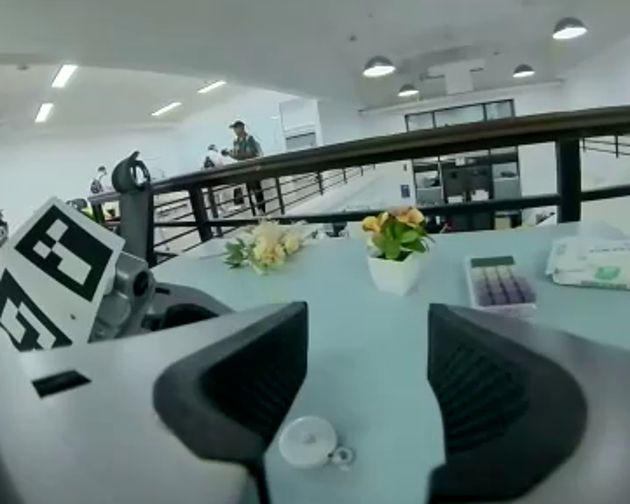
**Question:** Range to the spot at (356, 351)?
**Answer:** Approx. 33.9 centimeters

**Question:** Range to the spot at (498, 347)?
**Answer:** Approx. 6.6 centimeters

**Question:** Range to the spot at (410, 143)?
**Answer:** Approx. 62.7 centimeters

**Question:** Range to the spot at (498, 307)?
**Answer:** Approx. 29.5 centimeters

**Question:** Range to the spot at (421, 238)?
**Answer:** Approx. 37.7 centimeters

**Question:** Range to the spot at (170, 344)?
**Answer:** Approx. 6.5 centimeters

